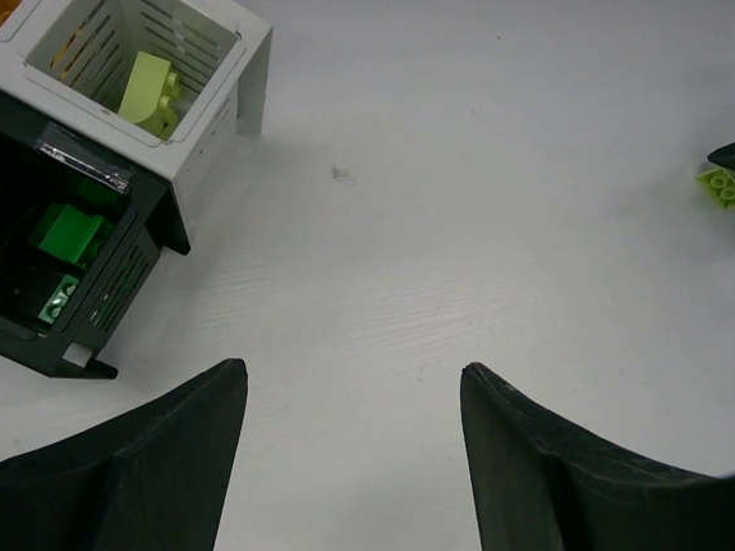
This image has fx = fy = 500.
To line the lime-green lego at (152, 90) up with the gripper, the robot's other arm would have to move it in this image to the right.
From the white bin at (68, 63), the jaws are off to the right as seen in the photo.
